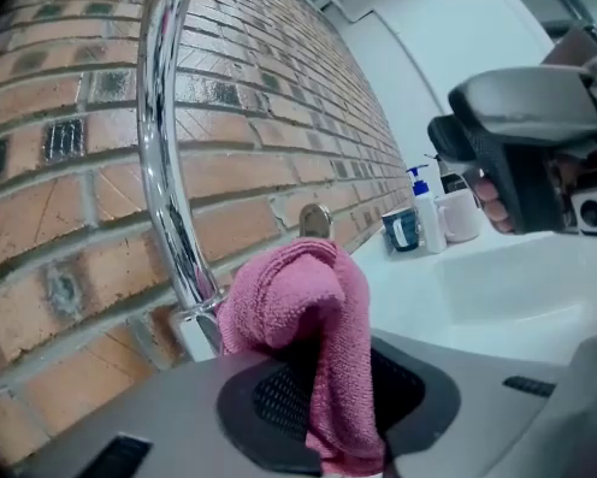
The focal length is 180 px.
What's farther from the viewpoint: the surface at x=241, y=154 or the surface at x=206, y=242? Tell me briefly.
It's the surface at x=241, y=154.

From the viewpoint of this shot, is the surface at x=332, y=363 under 10 centimetres away? (Y/N)
Y

What is the distance between the camera and the surface at x=277, y=155? Tell me briefly.
25.9 centimetres, roughly.

closer one? the surface at x=362, y=153 / the surface at x=202, y=291
Tell me briefly.
I'd say the surface at x=202, y=291.

How far would I have to move to get from the surface at x=202, y=291 to the surface at x=332, y=363 in a straight line? Tell me briefly.
7.4 centimetres or so.

